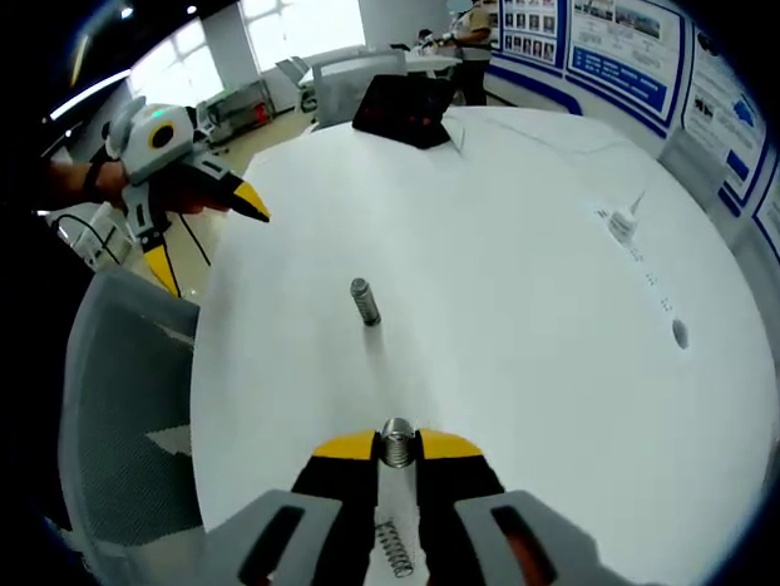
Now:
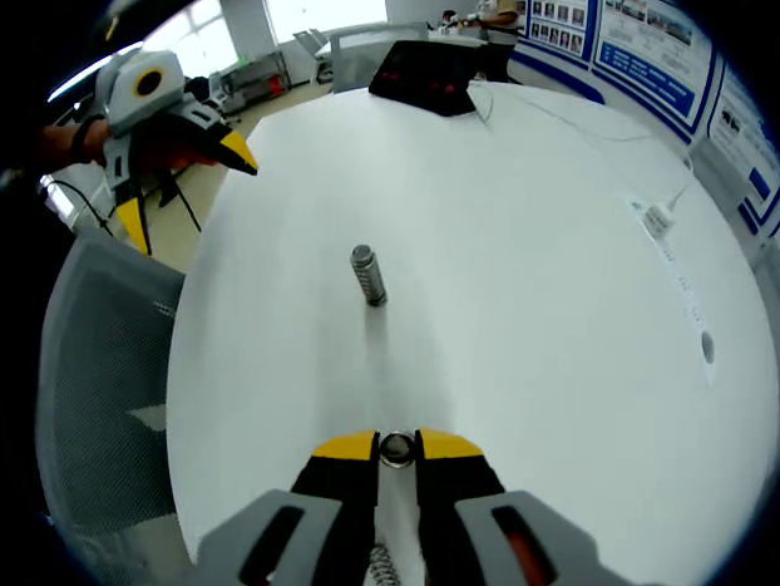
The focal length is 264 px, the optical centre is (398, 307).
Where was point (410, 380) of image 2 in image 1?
[404, 384]
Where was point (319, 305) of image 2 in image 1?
[324, 328]
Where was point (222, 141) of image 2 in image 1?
[235, 191]
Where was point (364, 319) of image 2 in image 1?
[362, 337]
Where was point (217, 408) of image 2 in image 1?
[239, 421]
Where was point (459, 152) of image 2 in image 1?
[437, 183]
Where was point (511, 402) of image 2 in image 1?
[490, 396]
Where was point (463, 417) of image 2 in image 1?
[450, 411]
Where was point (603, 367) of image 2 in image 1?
[573, 361]
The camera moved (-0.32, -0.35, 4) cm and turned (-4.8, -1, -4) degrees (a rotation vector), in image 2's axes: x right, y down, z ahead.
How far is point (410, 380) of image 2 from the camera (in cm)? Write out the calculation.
Same point in image 1: (404, 384)
Lens distortion: small
With the camera's turn undone = (404, 384) rotated by (4.8, 1, 4) degrees = (404, 361)
Shift in y = 361 - 380 = -19 px
Pixels from centre = 361 - 307 = 54 px
Depth = (focal length · move down - pixels from centre · move ahead) / shift = (264 · (-0.35) - 54 · 4) / (-19) = (-92.4 - 216) / (-19) = -308.4 / (-19) = 16.2 cm
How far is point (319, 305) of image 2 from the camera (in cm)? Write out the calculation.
Same point in image 1: (324, 328)
Lens distortion: small
With the camera's turn undone = (324, 328) rotated by (4.8, 1, 4) degrees = (329, 301)
Shift in x = 329 - 319 = 10 px
Pixels from centre = 329 - 398 = -69 px
Depth = (focal length · move right - pixels from centre · move ahead) / shift = (264 · (-0.32) - (-69) · 4) / 10 = (-84.48 - (-276)) / 10 = 191.52 / 10 = 19.2 cm
